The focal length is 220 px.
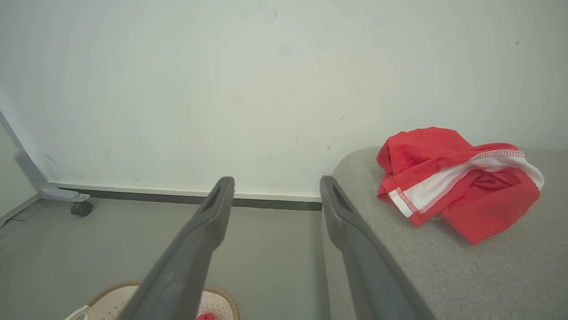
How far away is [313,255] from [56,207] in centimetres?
97.1

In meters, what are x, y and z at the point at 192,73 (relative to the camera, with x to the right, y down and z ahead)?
(-0.238, -0.267, 0.555)

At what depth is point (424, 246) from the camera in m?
0.26

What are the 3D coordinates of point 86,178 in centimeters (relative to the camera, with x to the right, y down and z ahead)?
(-73.8, 0.4, 78.3)

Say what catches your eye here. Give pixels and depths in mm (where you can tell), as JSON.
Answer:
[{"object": "black castor", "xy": [82, 208], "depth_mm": 733}, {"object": "cream basket", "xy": [108, 300], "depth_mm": 410}, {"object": "white stitched band", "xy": [435, 187]}, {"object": "grey seat", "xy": [466, 275], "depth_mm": 219}]

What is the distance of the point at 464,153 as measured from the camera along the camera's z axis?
0.25 meters

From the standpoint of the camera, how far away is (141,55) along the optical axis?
54.5 cm

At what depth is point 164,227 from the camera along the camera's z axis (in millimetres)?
714

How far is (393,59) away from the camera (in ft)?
1.61

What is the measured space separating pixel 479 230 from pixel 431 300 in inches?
3.74

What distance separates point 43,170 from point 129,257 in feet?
1.83

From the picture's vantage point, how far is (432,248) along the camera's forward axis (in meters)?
0.25

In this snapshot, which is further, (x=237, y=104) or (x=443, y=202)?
(x=237, y=104)

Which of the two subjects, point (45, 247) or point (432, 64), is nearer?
point (432, 64)

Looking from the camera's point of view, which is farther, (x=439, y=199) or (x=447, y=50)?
(x=447, y=50)

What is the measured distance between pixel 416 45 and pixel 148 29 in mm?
627

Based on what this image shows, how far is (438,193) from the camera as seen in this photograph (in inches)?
10.37

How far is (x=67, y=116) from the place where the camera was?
25.86 inches
